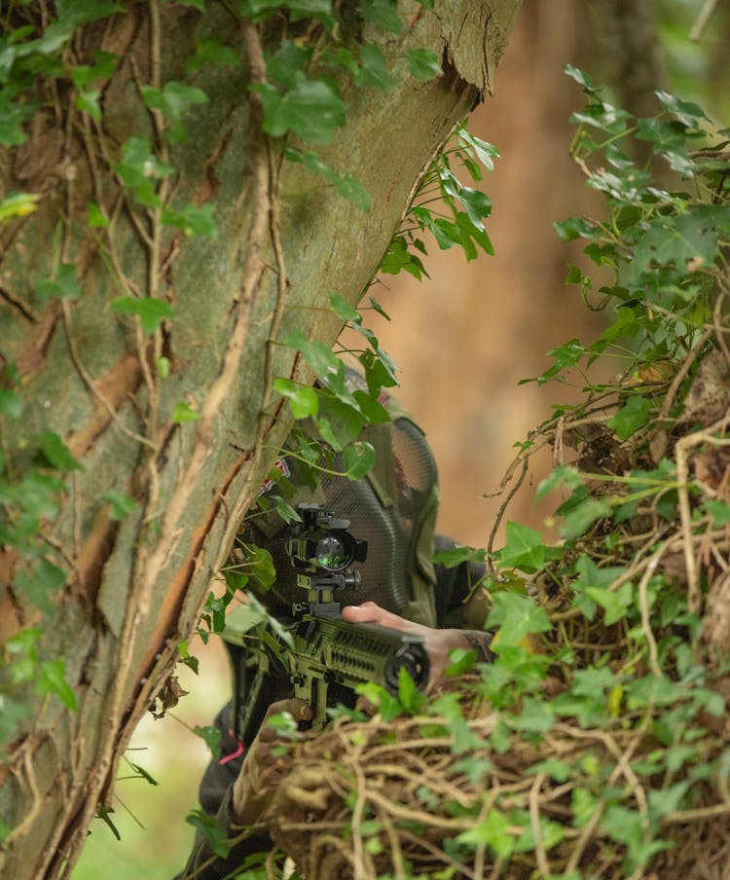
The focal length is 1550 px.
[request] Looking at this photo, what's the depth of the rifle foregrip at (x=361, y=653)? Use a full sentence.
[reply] The estimated depth of the rifle foregrip at (x=361, y=653) from the camera is 196 cm.
